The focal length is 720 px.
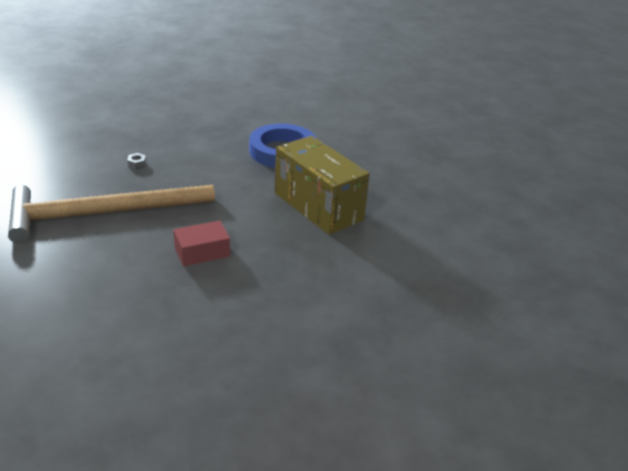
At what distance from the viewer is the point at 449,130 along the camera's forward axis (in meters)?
1.307

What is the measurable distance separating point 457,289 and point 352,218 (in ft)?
0.619

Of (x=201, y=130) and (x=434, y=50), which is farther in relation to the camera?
(x=434, y=50)

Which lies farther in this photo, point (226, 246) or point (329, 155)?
point (329, 155)

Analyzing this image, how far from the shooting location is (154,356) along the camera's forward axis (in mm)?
809

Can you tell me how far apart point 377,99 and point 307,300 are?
615mm

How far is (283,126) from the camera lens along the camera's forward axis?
1231mm

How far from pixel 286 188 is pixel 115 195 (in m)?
0.245

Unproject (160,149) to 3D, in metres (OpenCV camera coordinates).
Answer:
(-0.253, -0.142, 1.190)

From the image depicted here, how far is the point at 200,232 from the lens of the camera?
0.956 metres

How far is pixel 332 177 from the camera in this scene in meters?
0.992

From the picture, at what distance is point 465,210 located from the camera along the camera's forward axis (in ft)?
3.583

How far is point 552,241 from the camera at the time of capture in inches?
40.85

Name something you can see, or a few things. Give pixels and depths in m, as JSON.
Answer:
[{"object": "block", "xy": [201, 242], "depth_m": 0.936}, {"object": "nut", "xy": [136, 161], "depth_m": 1.128}, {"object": "hammer", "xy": [94, 205], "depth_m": 1.012}, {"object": "box", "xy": [321, 183], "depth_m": 0.992}]

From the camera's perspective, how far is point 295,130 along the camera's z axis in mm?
1222

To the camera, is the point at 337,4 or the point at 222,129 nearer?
the point at 222,129

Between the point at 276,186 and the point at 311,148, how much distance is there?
8.4 cm

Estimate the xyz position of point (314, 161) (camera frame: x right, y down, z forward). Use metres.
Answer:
(0.001, -0.105, 1.024)
